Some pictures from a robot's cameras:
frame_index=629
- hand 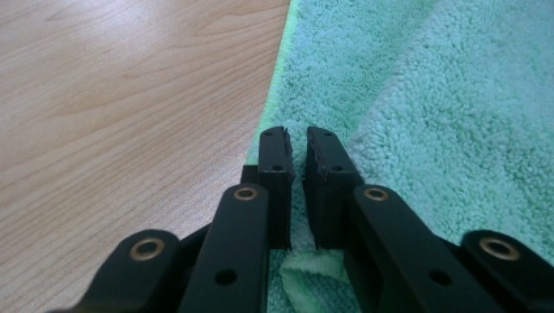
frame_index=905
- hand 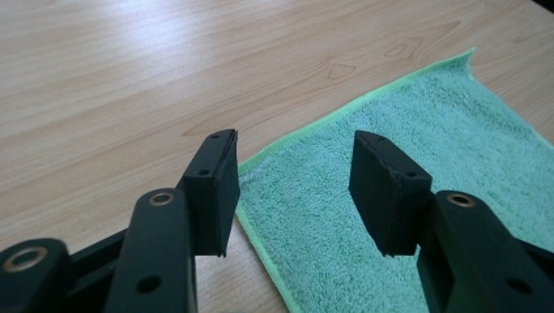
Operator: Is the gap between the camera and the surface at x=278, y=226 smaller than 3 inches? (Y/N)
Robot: N
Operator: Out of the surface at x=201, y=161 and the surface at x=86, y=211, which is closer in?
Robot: Between the surface at x=201, y=161 and the surface at x=86, y=211, the one that comes first in depth is the surface at x=201, y=161.
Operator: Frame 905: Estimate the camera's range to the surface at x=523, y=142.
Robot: Seen from the camera, the surface at x=523, y=142 lies at a depth of 9.0 inches.
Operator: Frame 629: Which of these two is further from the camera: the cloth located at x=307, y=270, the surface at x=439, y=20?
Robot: Looking at the cloth located at x=307, y=270 and the surface at x=439, y=20, the one further back is the surface at x=439, y=20.
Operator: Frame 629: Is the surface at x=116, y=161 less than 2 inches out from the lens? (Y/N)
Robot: N
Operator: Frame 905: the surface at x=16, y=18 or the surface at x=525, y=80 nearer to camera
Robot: Between the surface at x=16, y=18 and the surface at x=525, y=80, the one that comes first in depth is the surface at x=16, y=18.
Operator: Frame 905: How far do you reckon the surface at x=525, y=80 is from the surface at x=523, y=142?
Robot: A string stretched from the surface at x=525, y=80 to the surface at x=523, y=142 would measure 3.6 inches.
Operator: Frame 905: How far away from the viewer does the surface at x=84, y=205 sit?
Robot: From where the picture was taken, the surface at x=84, y=205 is about 6.0 inches away.
